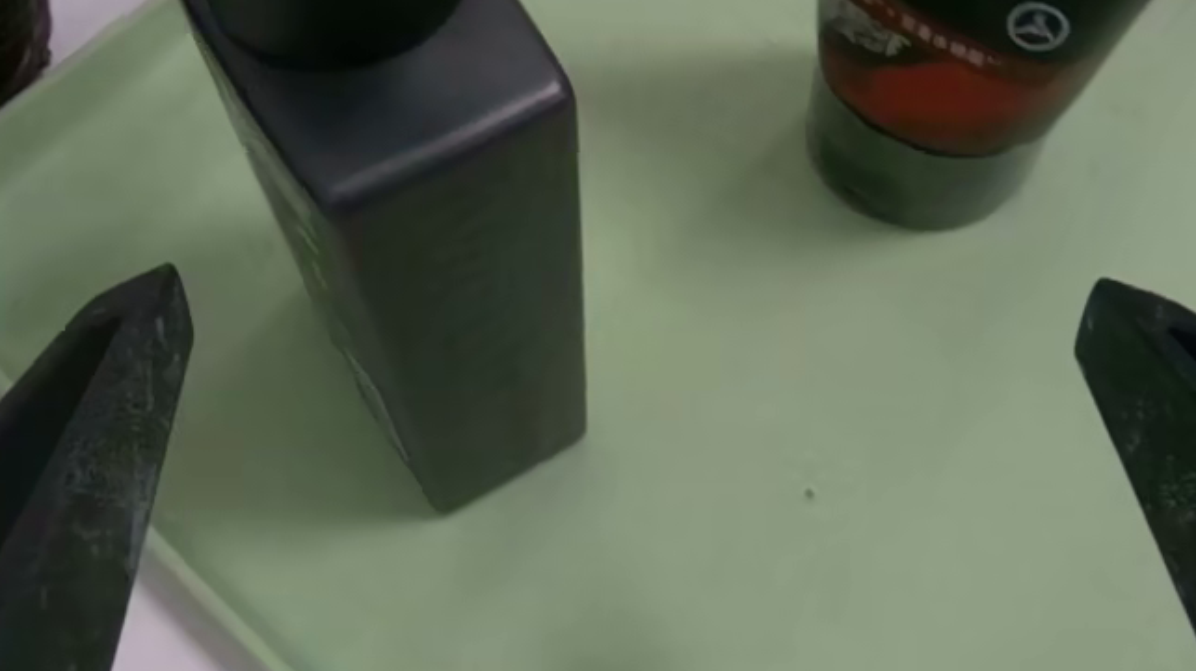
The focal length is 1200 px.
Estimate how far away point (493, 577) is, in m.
0.218
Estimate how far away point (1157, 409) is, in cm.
10.9
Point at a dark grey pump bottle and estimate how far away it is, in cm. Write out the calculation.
Pixel: (387, 73)
Edges: (235, 123), (517, 1)
Size in the image = √((517 − 235)² + (123 − 1)²) = 307 px
Actual size ≈ 3.5 cm
Distance from the camera = focal length × actual size ÷ size in the image = 1200 × 3.5 ÷ 307 = 13.7 cm
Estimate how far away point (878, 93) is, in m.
0.216
